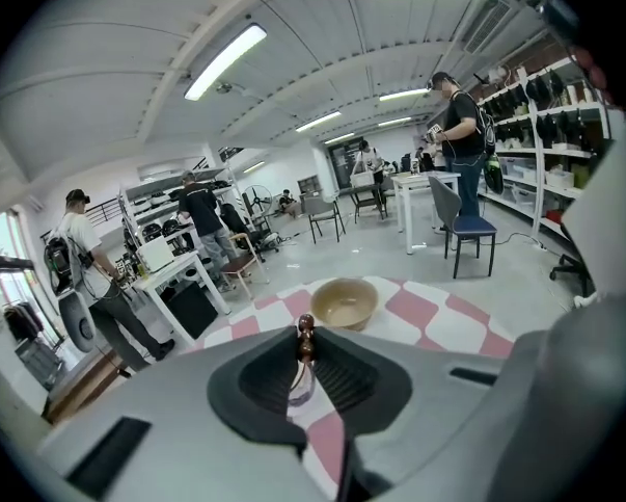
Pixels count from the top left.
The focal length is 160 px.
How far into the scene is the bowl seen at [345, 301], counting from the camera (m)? 0.29 m.
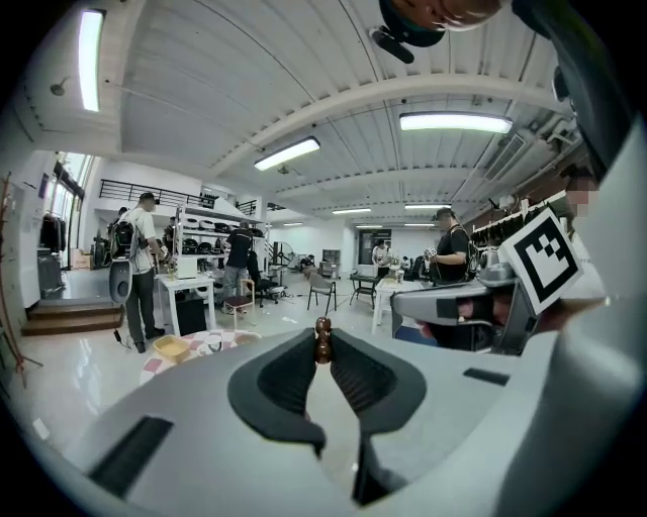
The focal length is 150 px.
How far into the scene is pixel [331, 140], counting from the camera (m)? 2.03 m.
